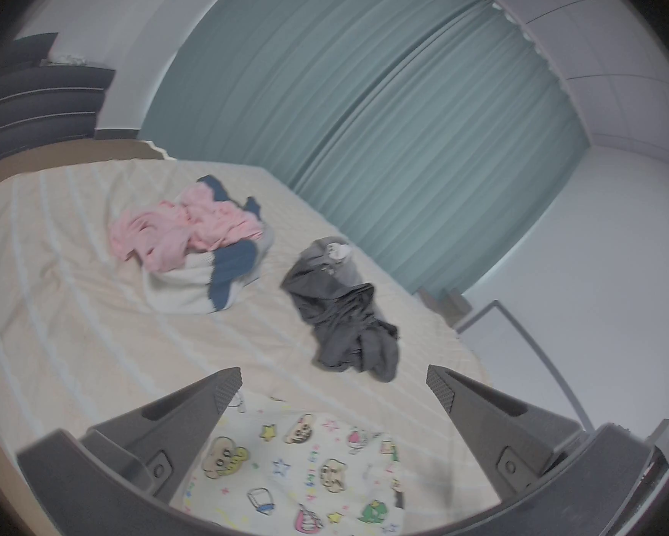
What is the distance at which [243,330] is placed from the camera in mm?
322

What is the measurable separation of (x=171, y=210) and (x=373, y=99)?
53.78 inches

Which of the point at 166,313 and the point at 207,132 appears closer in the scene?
the point at 166,313

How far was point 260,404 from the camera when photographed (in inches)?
8.52

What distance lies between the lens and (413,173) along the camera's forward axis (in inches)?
49.61

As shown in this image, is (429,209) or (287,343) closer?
(287,343)

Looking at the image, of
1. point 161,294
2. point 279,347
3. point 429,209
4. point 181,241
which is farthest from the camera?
point 429,209

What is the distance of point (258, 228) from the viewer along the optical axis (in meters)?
0.38

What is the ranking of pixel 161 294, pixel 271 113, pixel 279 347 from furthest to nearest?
pixel 271 113, pixel 279 347, pixel 161 294

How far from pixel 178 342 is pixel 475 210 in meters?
1.82

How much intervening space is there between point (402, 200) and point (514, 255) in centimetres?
117.6

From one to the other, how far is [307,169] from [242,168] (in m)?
0.48

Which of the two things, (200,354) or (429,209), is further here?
(429,209)

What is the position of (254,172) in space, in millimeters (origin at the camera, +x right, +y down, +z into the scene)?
(-459, -554, 1033)

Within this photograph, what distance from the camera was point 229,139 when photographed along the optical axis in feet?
3.91

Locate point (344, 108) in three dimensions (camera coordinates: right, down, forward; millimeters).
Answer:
(68, -1048, 1089)

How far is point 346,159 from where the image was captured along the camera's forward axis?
1253 mm

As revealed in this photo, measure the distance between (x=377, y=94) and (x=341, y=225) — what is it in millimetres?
954

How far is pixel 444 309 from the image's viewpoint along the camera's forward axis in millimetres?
1648

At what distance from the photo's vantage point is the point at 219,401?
0.07m

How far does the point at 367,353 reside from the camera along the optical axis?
1.428ft

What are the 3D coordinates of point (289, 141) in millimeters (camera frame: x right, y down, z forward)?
(-307, -866, 1206)

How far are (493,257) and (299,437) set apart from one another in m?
2.02
